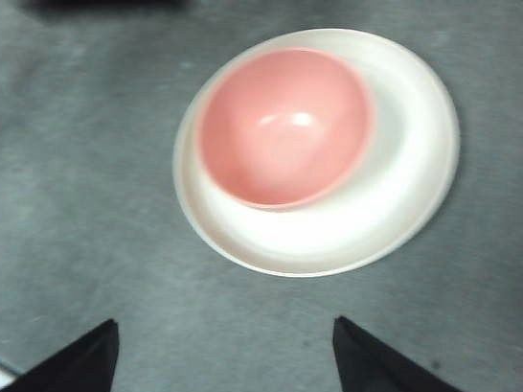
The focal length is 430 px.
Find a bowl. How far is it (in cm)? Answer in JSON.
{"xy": [284, 126], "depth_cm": 35.2}
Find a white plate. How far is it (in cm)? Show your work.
Pixel: (353, 225)
Edge pixels: (174, 152), (457, 152)
Apparent size = 457 - 174 = 283 px
Physical size ~ 20.3 cm
Depth = focal length * physical size / apparent size = 430 * 20.3 / 283 = 30.8 cm
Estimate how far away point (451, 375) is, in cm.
27.1
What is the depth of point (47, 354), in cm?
34.6
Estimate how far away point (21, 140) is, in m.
0.423
